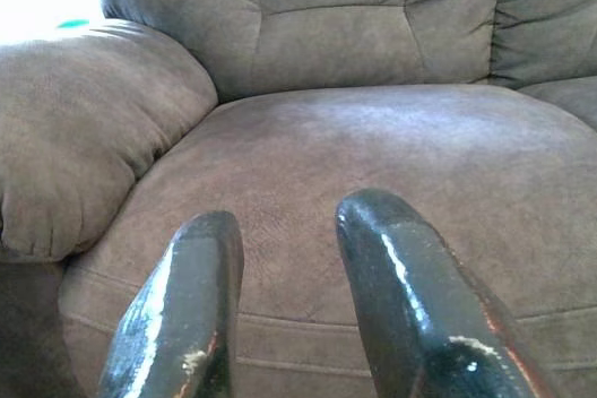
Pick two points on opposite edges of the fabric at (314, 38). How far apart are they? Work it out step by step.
True size ≈ 50.1 cm
Opposite edges: (174, 38), (490, 38)
Size in pixels = 490 - 174 = 316 px
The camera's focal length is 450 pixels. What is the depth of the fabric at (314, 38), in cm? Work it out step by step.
Depth = focal length * true size / size in pixels = 450 * 50.1 / 316 = 71.3 cm
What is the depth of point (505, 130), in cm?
44.7
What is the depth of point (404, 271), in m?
0.066
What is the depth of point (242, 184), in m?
0.414
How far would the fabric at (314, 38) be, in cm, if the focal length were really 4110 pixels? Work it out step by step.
Depth = focal length * true size / size in pixels = 4110 * 50.1 / 316 = 651.6 cm
